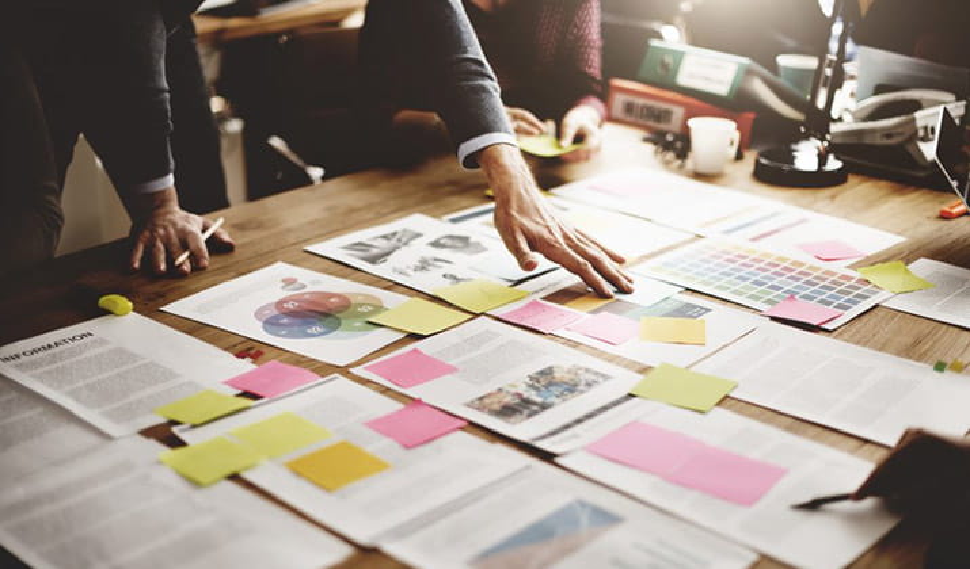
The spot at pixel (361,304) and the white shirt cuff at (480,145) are 27 centimeters apart.
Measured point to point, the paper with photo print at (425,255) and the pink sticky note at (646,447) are 44 centimeters apart.
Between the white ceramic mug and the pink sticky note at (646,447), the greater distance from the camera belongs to the white ceramic mug.
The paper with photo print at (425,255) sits 158 centimeters from the camera.
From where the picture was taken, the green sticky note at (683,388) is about 130 centimeters away.
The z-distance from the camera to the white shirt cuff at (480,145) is 161 centimeters.
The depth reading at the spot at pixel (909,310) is 146 centimeters.
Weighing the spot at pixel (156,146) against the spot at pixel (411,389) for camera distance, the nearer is the spot at pixel (411,389).
